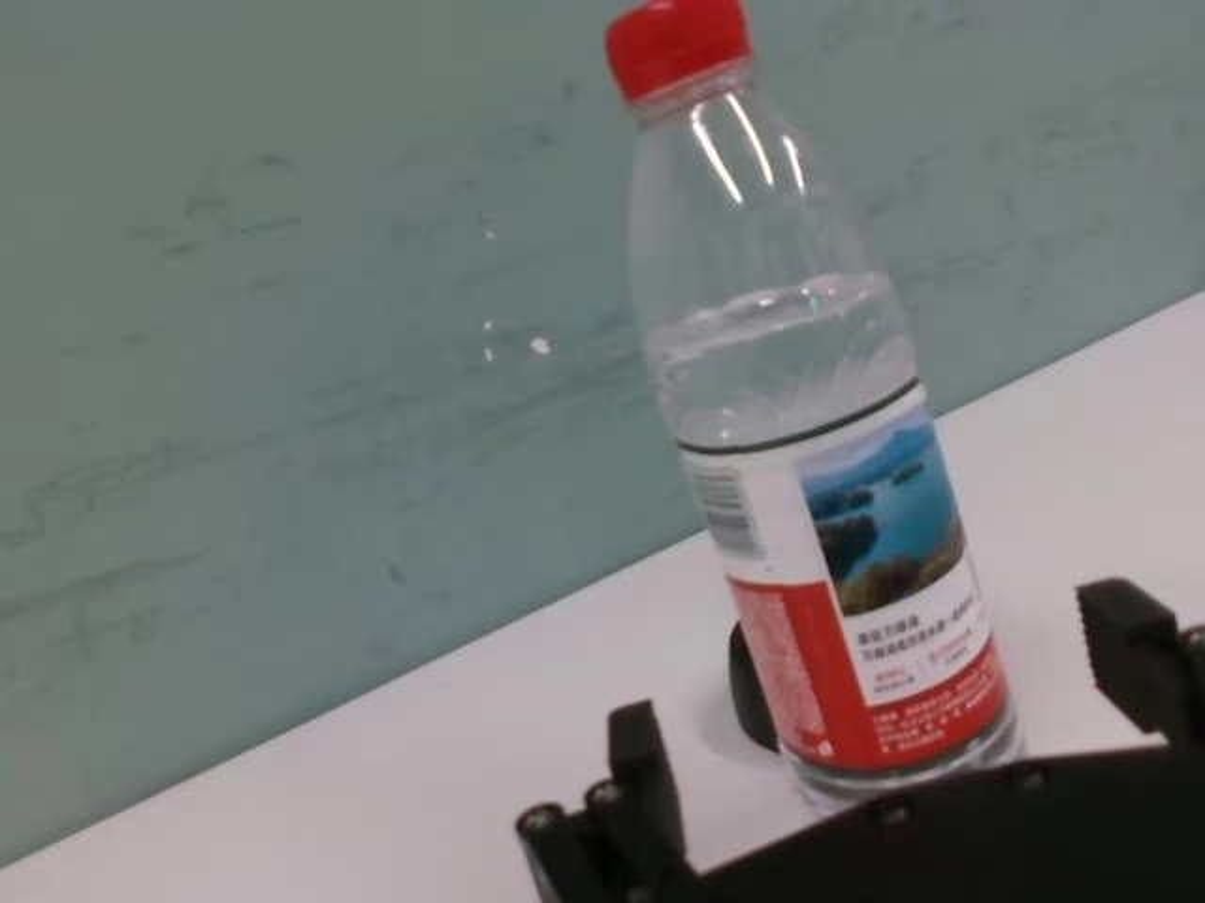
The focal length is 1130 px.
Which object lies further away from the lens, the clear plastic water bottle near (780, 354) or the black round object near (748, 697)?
black round object
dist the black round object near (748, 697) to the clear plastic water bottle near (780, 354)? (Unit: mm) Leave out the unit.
162
